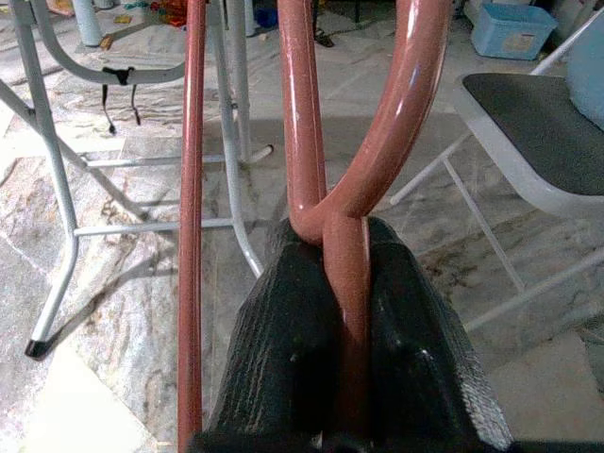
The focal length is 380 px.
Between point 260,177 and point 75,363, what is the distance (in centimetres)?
61.8

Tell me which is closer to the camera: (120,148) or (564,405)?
(564,405)

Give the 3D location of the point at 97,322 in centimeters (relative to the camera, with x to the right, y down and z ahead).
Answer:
(-42.4, 20.7, 79.4)

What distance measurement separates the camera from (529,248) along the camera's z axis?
0.98 meters

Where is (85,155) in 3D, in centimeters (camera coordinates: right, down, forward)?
(-64.1, -19.7, 113.2)

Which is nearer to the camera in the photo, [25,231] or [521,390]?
[521,390]

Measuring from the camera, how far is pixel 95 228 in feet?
2.56

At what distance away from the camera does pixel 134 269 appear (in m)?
0.88

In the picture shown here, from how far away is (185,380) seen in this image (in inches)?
4.51

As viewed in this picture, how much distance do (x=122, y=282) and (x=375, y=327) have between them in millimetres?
904

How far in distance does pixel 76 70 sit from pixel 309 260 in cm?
77.3

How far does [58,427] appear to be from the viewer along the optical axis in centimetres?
66.6

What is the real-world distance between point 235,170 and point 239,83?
170 mm

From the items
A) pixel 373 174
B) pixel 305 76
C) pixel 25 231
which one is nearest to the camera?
pixel 373 174

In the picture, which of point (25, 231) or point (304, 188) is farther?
point (25, 231)

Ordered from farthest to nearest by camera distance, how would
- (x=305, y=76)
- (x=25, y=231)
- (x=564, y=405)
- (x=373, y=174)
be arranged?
(x=25, y=231) > (x=564, y=405) > (x=305, y=76) > (x=373, y=174)

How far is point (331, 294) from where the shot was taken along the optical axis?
0.211 ft

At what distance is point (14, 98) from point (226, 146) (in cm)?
35.4

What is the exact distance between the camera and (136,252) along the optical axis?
2.989 ft

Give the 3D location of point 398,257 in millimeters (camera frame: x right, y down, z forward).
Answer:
(18, 6, 70)

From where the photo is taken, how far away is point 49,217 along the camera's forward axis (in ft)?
3.18

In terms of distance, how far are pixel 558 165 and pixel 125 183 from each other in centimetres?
99.2

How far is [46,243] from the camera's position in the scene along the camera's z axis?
91.5 centimetres
